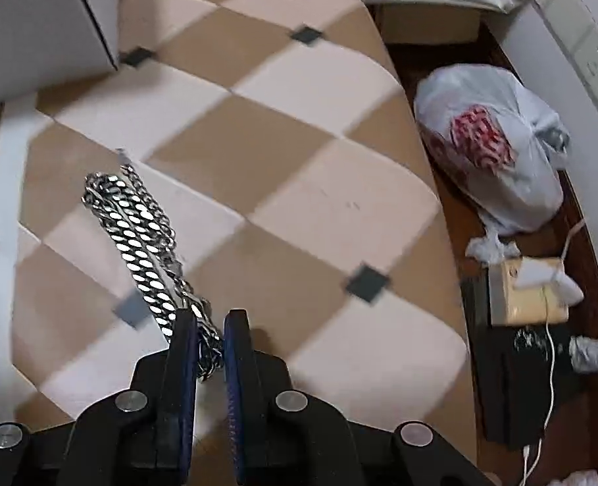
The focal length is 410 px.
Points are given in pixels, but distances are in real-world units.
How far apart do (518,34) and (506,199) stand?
0.342 metres

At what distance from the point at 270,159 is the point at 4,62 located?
0.433 ft

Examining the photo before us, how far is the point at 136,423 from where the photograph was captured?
0.067 metres

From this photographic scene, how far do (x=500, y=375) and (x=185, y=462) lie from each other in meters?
0.619

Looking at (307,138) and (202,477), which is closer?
(202,477)

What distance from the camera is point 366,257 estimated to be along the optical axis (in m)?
0.151

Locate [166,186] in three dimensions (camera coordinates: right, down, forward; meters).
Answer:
(-0.052, -0.022, 0.153)

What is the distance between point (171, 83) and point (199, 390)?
0.431 ft

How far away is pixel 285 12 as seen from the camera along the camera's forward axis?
0.186 meters

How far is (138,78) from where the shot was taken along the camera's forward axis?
16.8 centimetres

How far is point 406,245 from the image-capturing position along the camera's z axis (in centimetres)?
15.3

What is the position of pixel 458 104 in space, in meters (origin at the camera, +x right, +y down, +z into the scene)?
(0.255, -0.204, 0.570)

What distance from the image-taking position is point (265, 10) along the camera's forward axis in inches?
7.33

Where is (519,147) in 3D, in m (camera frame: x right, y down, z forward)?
(0.314, -0.123, 0.495)

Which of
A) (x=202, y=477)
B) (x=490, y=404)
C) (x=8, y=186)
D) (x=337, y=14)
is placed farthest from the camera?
(x=490, y=404)

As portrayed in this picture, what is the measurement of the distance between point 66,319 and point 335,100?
0.144 m

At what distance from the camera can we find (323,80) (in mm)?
174

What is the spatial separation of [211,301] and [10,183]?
0.354 ft

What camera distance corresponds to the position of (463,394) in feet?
0.457

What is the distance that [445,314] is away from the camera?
0.147 m

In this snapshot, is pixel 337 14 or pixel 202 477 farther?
pixel 337 14

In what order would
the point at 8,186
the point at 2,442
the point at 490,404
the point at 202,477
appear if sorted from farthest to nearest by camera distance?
the point at 490,404, the point at 8,186, the point at 202,477, the point at 2,442

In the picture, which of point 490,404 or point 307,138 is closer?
point 307,138
